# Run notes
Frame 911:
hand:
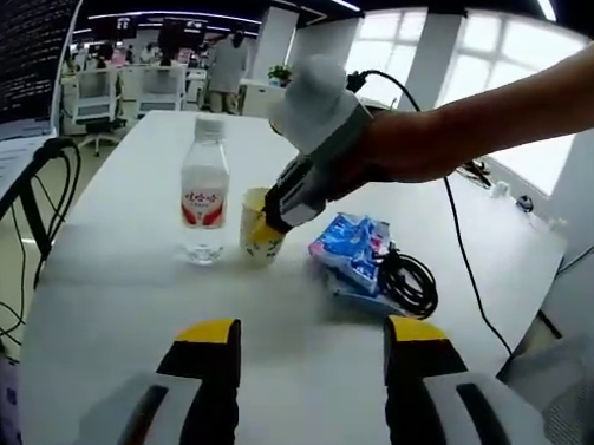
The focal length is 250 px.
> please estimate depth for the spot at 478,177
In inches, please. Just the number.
54.7
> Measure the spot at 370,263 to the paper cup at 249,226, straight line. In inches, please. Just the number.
7.0
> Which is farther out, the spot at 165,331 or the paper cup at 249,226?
paper cup at 249,226
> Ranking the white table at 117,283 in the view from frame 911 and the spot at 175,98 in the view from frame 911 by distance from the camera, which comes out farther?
spot at 175,98 in the view from frame 911
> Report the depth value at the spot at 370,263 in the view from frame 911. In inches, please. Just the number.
13.5
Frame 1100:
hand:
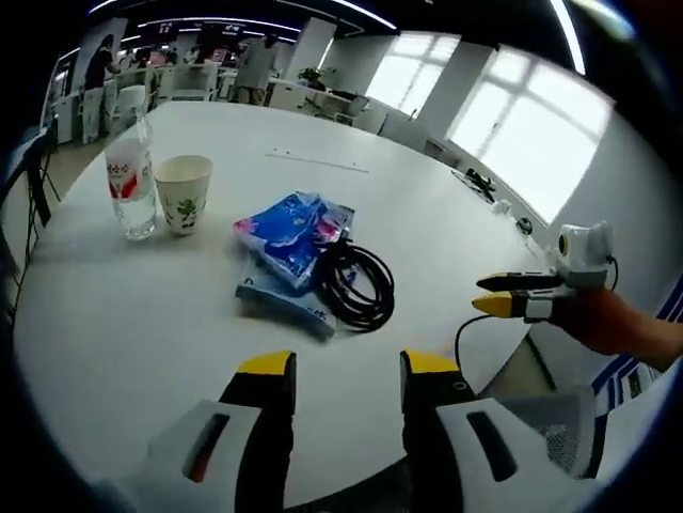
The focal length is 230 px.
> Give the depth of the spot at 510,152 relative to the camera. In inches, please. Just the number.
74.3
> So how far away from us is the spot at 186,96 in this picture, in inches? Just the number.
56.6
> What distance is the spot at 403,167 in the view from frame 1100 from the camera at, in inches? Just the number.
31.8
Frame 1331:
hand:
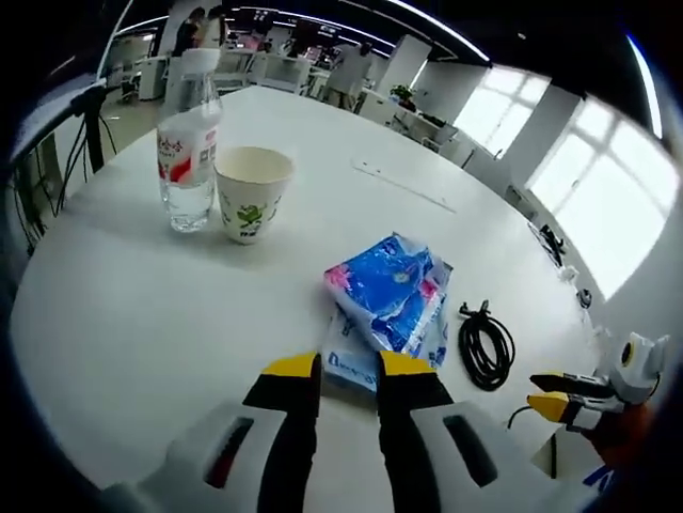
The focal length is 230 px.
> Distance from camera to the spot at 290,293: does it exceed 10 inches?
no
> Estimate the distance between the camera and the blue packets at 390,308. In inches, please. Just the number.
7.6
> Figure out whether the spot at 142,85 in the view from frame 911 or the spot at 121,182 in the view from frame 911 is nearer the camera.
spot at 121,182 in the view from frame 911
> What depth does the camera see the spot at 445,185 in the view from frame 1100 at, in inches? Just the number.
36.3
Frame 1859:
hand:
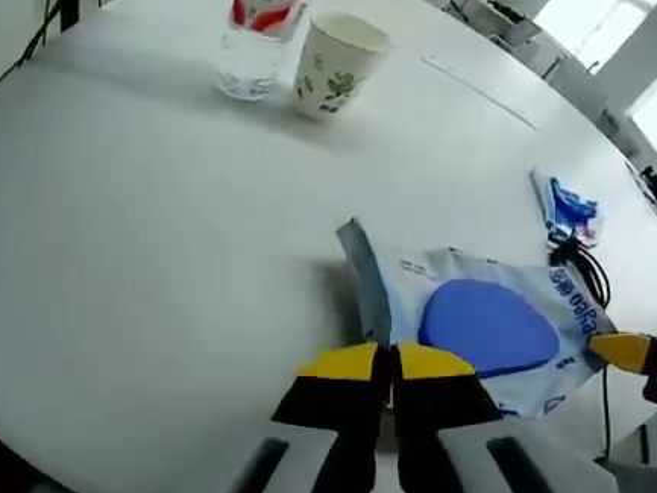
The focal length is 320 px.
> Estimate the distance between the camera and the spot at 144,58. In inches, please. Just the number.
8.9
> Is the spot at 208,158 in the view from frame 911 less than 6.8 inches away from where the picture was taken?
no
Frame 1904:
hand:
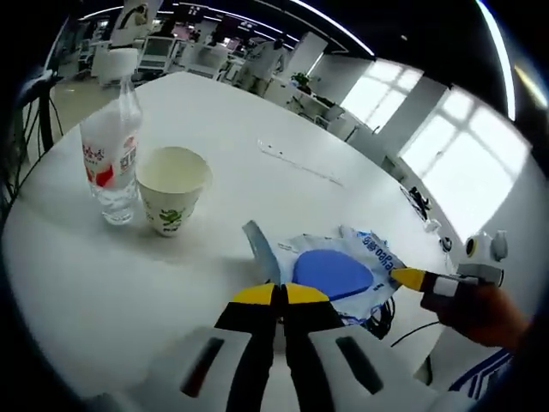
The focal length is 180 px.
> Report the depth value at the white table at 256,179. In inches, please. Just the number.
13.2
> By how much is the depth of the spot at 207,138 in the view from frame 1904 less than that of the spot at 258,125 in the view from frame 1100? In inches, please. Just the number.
9.5
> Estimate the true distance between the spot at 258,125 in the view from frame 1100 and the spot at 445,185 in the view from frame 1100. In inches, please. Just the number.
31.5
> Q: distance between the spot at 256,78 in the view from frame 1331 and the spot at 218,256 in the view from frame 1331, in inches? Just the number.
103.4
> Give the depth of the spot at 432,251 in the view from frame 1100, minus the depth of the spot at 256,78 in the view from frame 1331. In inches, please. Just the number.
-52.3
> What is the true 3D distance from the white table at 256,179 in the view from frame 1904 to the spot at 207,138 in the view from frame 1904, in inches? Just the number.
5.7
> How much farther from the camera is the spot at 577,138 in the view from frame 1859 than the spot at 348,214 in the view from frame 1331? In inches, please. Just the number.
12.8
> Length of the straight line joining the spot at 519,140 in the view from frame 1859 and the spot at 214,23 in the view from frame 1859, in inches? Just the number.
18.7
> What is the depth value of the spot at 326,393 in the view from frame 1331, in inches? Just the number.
6.2
